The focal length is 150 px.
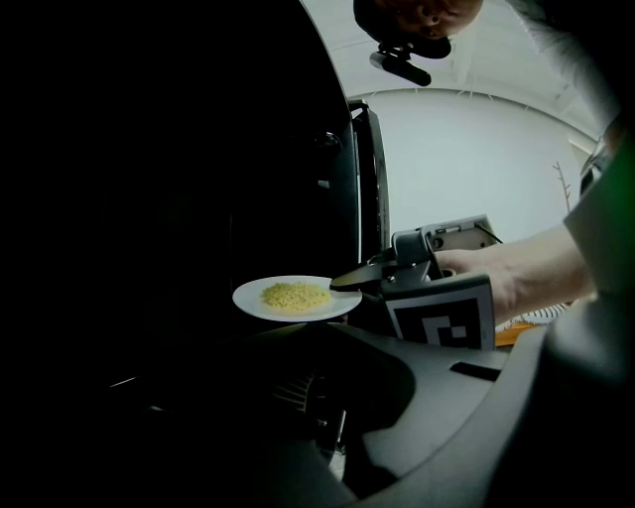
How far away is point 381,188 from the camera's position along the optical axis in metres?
0.25

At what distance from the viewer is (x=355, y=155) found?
24.5 cm

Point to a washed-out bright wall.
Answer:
(466,160)

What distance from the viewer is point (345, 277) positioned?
177mm

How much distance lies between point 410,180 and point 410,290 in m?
0.28

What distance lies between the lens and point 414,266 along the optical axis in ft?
0.32

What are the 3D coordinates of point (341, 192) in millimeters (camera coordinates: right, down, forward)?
(44, -102, 252)

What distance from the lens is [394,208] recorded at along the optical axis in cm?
26.7

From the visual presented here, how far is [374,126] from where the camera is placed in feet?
0.79

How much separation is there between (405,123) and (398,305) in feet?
1.29

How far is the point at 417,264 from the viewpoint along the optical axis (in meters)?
0.10

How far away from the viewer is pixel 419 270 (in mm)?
90

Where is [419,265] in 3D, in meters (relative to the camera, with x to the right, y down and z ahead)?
(0.075, 0.010, 0.096)
